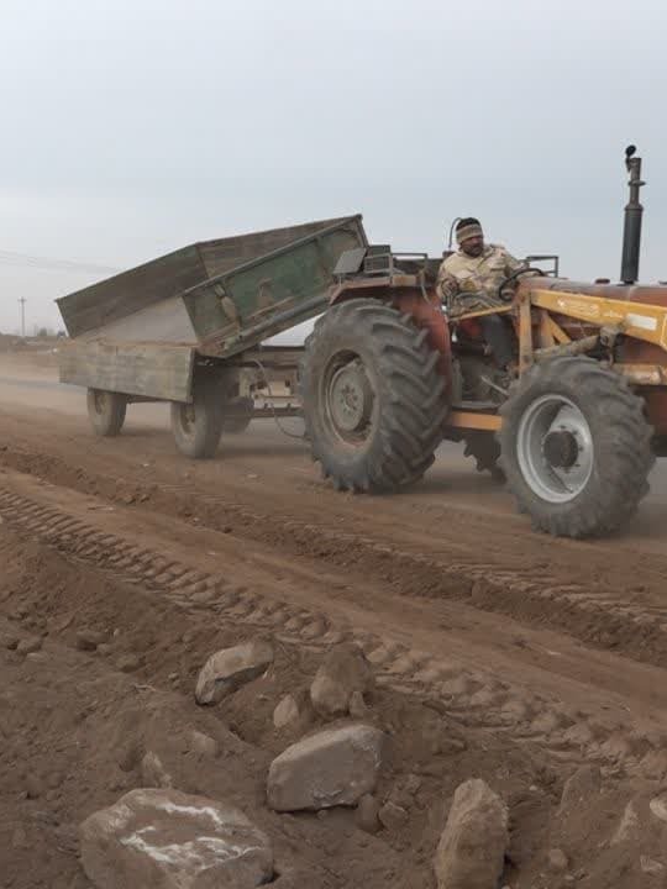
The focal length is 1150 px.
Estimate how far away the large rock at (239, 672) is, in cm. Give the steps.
Opposite edges: (195, 697), (272, 646)
Real size ≈ 36.5 cm
Apparent size = √((272 - 195)² + (697 - 646)²) = 92 px
Depth = focal length × real size / apparent size = 1150 × 36.5 / 92 = 456.2 cm
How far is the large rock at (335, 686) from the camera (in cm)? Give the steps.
Opposite edges: (339, 643), (339, 717)
Real size ≈ 26.7 cm
Apparent size = 717 - 643 = 74 px
Depth = focal length × real size / apparent size = 1150 × 26.7 / 74 = 414.9 cm
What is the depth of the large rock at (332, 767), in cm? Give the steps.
Opposite edges: (265, 778), (382, 761)
Real size ≈ 38.0 cm
Apparent size = √((382 - 265)² + (778 - 761)²) = 118 px
Depth = focal length × real size / apparent size = 1150 × 38.0 / 118 = 370.3 cm
